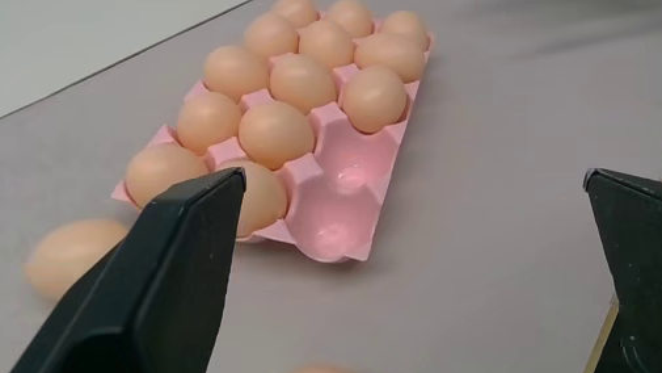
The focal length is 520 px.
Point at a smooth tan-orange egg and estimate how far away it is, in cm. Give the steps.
Position in the image: (159, 167)
Opposite edges: (126, 186), (191, 152)
Apparent span = sqrt((191 - 126)^2 + (186 - 152)^2) = 73 px
Real span ≈ 3.4 cm
Depth = focal length * real span / apparent span = 520 * 3.4 / 73 = 24.2 cm
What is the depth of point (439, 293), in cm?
24.9
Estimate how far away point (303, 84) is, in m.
0.31
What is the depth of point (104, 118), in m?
0.34
